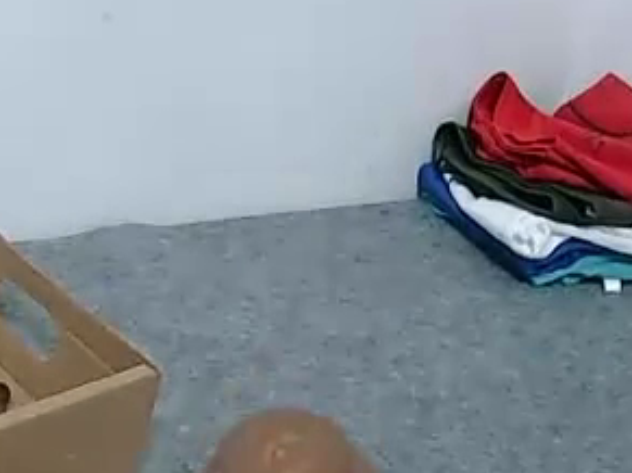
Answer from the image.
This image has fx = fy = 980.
depth of point (339, 77)
Options: 52.9 in | 27.1 in | 13.9 in
Answer: 27.1 in
Tell me the distance from the viewpoint to point (161, 14).
Options: 100.8 in | 48.2 in | 23.0 in
Answer: 23.0 in
I need to know which of point (378, 452) and point (276, 172) is farther from the camera.
Options: point (378, 452) | point (276, 172)
Answer: point (276, 172)
What's the depth to point (504, 61)?
Options: 16.0 in | 4.2 in | 8.2 in | 31.0 in
Answer: 31.0 in
which of point (580, 213) and point (491, 432) does the camera see from farther away
Options: point (580, 213) | point (491, 432)
Answer: point (580, 213)
Find the distance between point (504, 61) and point (276, 172).
Options: 53.0 in | 15.8 in | 28.9 in | 8.6 in
Answer: 8.6 in
